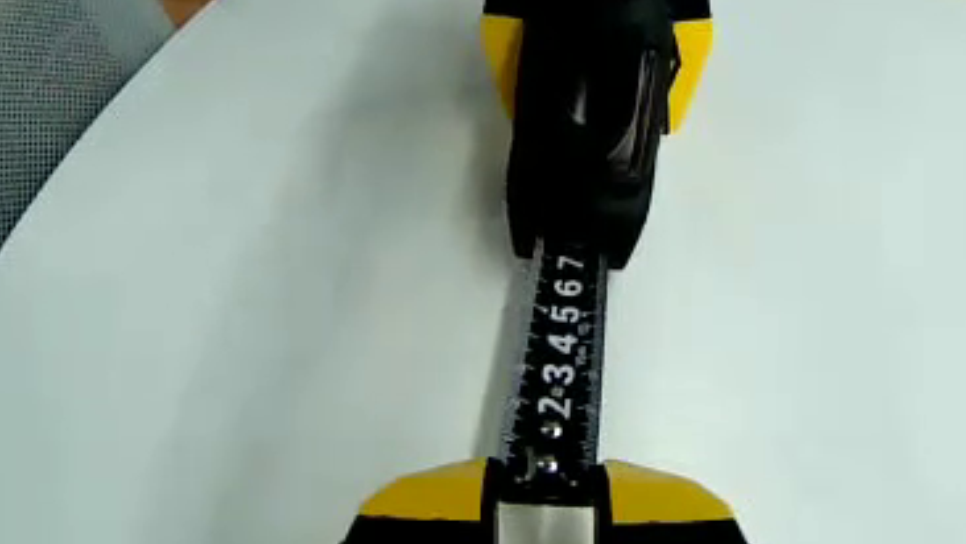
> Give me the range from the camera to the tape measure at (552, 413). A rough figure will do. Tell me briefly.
About 127 mm from the camera.
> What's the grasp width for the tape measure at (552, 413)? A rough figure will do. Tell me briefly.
20 mm or so.
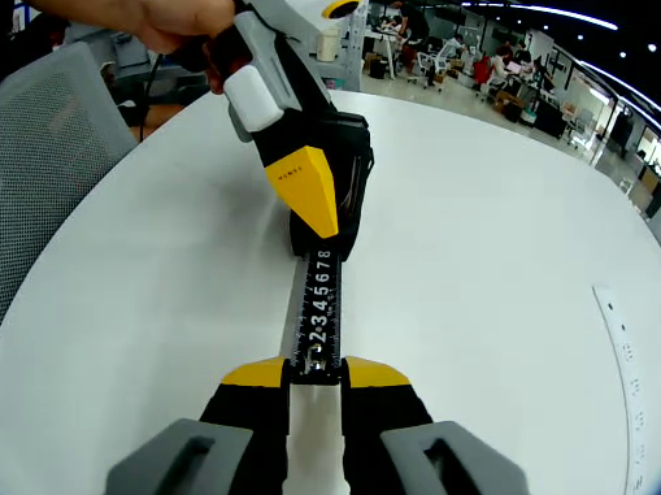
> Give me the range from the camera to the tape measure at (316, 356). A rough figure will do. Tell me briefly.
About 120 mm from the camera.
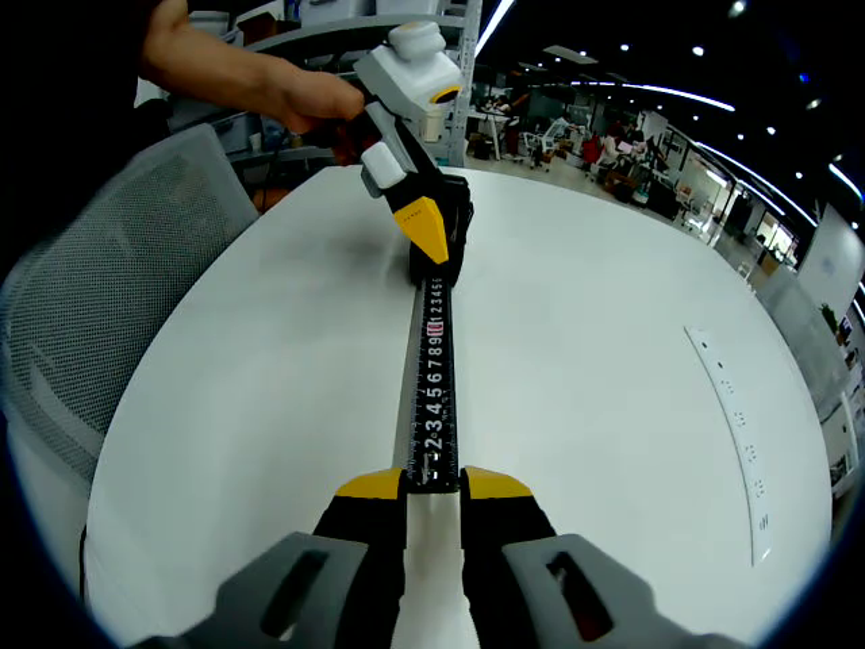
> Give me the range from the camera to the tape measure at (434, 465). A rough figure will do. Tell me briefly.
About 121 mm from the camera.
